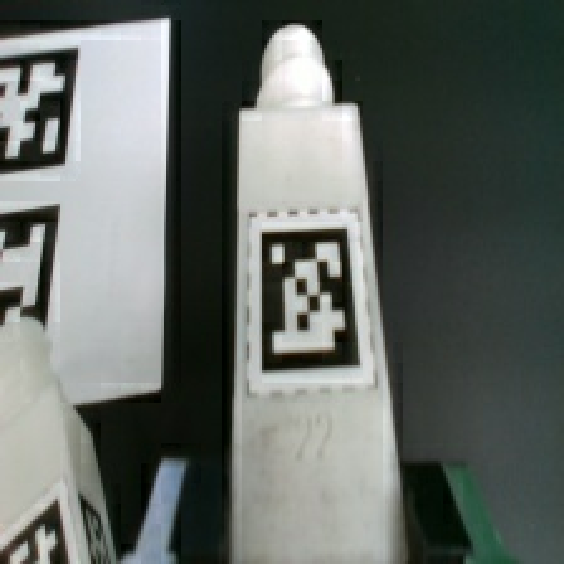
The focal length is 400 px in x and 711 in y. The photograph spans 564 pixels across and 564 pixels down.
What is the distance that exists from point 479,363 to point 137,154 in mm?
169

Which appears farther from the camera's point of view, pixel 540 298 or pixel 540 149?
pixel 540 149

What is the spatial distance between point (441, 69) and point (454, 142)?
0.030 meters

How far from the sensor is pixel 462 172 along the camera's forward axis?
0.203 m

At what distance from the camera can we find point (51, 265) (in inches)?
7.09

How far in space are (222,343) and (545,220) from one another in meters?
0.158

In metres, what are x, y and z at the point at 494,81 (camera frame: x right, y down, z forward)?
(0.116, -0.061, 0.222)

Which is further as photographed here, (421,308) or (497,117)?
(497,117)

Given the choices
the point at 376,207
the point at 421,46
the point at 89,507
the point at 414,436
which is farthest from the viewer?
the point at 421,46

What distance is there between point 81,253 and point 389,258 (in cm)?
14.1

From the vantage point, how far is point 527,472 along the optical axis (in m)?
0.158

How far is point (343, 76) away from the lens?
22.0 cm

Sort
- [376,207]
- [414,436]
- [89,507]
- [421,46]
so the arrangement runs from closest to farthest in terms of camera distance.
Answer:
1. [89,507]
2. [414,436]
3. [376,207]
4. [421,46]

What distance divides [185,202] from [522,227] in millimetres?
163

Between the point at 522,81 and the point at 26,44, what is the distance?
0.276 metres

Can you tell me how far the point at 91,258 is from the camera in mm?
181

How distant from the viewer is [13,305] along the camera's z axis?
17.4cm

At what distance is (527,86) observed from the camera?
221 millimetres

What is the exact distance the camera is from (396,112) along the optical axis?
214 millimetres

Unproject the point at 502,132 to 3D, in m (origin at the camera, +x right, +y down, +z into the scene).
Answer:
(0.114, -0.043, 0.211)

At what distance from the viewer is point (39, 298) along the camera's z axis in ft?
0.575

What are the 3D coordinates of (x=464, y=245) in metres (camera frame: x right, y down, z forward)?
(0.085, -0.009, 0.189)
